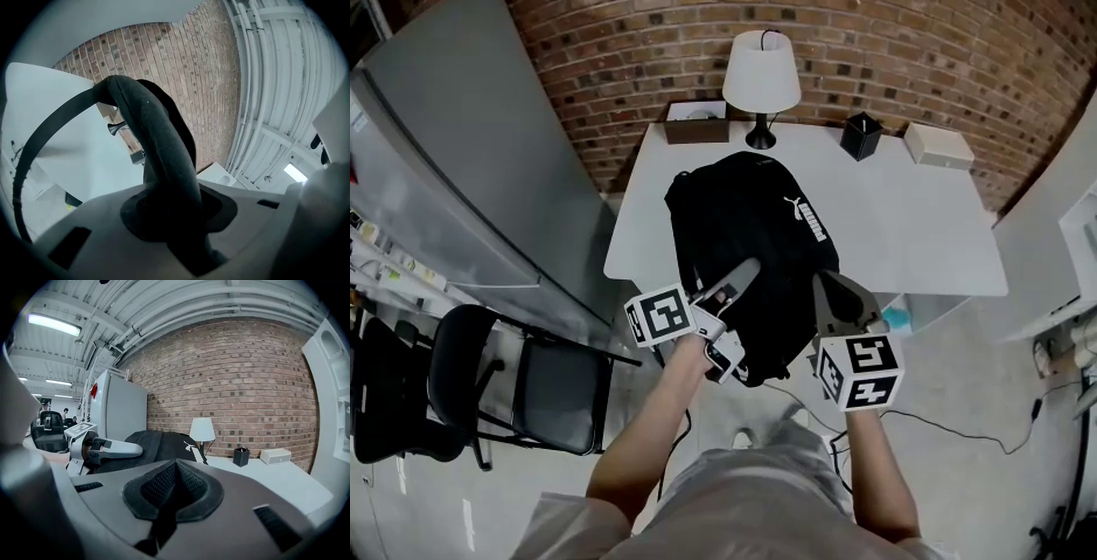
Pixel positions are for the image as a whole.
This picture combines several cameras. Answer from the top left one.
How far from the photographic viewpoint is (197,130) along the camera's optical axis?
3.415ft

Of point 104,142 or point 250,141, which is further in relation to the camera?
point 250,141

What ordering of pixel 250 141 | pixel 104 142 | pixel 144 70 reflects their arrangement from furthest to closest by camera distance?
pixel 250 141
pixel 144 70
pixel 104 142

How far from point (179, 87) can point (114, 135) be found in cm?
68.2

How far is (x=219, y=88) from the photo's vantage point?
2.860 feet

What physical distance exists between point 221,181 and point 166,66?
6.323ft

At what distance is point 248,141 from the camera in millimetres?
1369

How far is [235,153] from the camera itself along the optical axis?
177.0cm

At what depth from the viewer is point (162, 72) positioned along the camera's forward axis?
56.7 centimetres

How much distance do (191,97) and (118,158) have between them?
0.834 meters

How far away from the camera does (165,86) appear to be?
635mm

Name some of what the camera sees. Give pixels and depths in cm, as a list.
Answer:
- thick padded strap [164, 153]: 7.1 cm

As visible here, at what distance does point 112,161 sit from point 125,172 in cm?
12.2

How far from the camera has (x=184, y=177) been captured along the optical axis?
71 millimetres

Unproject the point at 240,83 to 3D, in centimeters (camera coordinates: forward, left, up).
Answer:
(98.0, -105.2, 90.5)

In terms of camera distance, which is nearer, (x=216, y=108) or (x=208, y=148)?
(x=216, y=108)

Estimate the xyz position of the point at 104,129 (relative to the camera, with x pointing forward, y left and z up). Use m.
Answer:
(0.428, 0.447, 0.066)

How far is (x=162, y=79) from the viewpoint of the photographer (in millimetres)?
598
